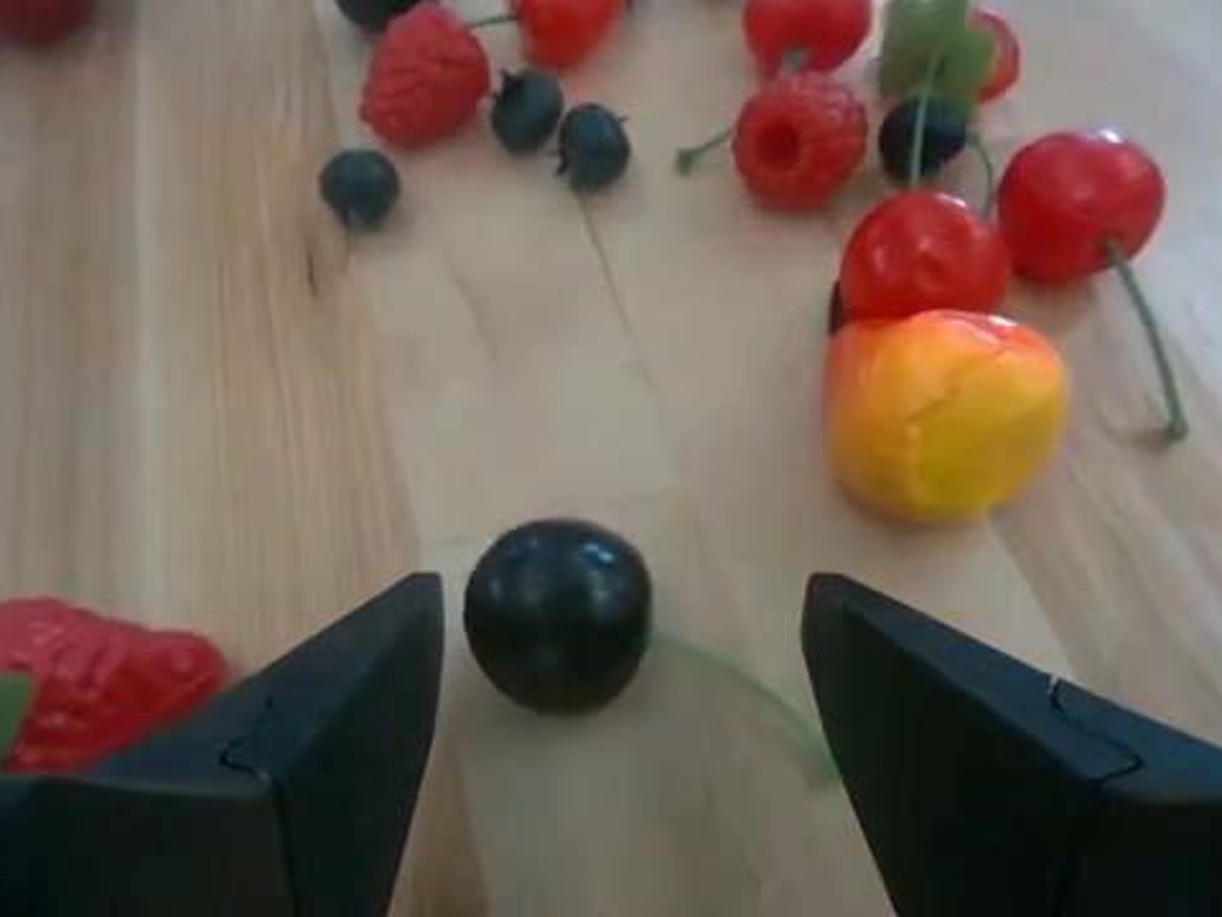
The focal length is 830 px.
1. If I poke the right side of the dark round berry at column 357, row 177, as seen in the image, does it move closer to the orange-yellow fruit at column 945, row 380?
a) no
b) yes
a)
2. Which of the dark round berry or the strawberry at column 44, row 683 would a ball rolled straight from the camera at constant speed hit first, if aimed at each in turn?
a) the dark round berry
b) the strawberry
b)
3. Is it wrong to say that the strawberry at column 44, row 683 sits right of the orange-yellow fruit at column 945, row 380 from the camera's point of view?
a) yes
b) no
a)
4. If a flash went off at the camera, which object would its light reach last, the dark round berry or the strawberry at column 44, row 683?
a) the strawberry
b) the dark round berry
b)
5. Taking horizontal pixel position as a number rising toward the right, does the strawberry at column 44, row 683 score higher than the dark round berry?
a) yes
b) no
b)
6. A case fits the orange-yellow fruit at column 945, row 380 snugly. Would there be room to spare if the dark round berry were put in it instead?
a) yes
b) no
a)
